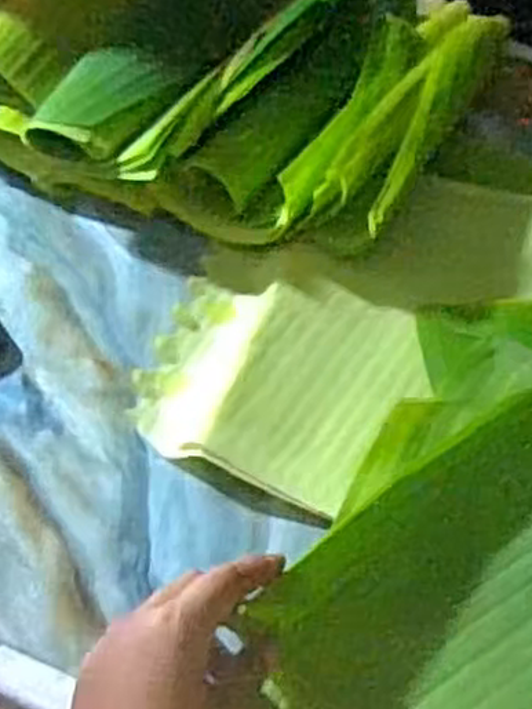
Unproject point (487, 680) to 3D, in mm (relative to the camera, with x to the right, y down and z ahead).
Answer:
(105, 155, 456)

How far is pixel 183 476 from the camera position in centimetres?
54.3

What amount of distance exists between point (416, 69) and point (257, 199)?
14.9 centimetres

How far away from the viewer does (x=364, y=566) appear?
1.569 feet

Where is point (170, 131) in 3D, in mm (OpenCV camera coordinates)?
(-60, -140, 616)

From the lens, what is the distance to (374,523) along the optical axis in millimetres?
492

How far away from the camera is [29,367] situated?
1.914ft

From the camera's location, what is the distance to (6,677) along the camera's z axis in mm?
475

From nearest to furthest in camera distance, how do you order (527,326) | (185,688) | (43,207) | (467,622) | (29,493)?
(185,688) → (467,622) → (29,493) → (527,326) → (43,207)

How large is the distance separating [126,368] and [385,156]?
0.678 feet

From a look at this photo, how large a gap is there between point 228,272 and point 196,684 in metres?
0.299

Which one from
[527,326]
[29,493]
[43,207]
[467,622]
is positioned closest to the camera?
[467,622]

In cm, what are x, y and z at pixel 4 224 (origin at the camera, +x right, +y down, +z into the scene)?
(-17.2, -8.6, 65.3)

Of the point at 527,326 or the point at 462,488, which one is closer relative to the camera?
the point at 462,488

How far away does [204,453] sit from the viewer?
530mm

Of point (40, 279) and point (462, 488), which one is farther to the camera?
point (40, 279)

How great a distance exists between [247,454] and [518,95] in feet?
1.175

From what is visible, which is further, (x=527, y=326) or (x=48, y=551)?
(x=527, y=326)

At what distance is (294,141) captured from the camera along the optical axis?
2.069 feet

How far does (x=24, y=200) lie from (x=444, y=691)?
0.420 meters

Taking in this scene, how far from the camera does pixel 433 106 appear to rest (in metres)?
0.657

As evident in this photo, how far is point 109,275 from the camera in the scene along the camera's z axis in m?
0.628

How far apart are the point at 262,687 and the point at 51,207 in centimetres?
35.8
